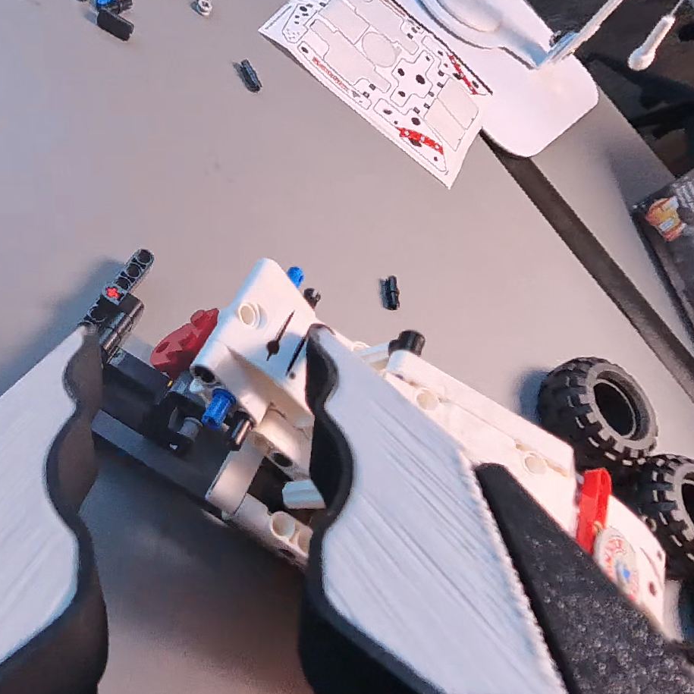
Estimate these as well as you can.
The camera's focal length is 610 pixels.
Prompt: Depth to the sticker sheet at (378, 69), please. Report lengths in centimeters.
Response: 37.8 centimeters

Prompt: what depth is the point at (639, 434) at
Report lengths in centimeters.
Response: 31.6 centimeters

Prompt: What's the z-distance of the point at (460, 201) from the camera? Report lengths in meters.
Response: 0.369 meters

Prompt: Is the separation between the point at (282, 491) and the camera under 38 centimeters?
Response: Yep

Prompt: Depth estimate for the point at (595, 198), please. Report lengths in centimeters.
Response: 45.3 centimeters

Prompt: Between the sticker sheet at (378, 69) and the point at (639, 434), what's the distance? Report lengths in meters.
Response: 0.239 meters

